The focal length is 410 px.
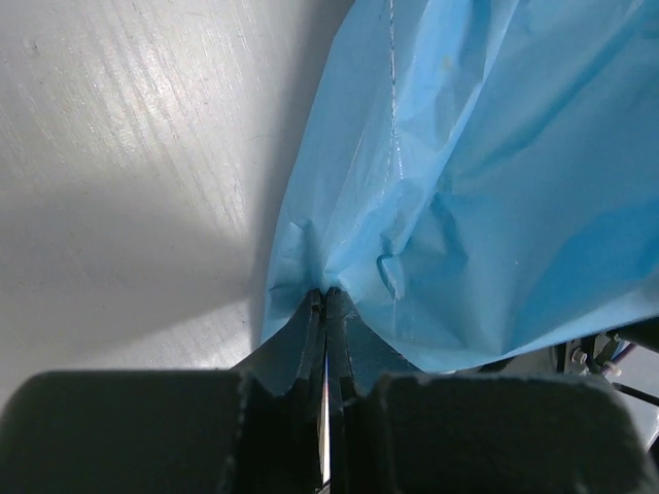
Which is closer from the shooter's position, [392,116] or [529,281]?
[392,116]

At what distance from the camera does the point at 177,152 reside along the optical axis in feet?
0.393

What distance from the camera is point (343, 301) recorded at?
0.422 ft

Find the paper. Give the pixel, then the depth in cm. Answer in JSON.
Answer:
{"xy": [484, 175], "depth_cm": 15.3}

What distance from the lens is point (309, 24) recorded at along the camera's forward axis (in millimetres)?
131

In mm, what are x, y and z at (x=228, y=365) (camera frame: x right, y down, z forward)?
(-40, 43, 153)

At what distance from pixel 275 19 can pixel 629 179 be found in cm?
13.3

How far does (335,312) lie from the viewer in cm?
11.7

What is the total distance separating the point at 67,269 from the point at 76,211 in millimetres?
17

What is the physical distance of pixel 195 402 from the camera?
3.2 centimetres

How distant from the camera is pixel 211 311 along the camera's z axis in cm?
14.2

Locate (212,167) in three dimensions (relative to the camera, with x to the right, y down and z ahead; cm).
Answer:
(-3.8, -2.7, 12.7)

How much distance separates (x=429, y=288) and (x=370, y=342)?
66 millimetres

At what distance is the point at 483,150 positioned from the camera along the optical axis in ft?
0.491

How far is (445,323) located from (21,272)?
5.32 inches

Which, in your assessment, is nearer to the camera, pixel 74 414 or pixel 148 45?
pixel 74 414

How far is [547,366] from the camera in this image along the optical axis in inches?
13.41
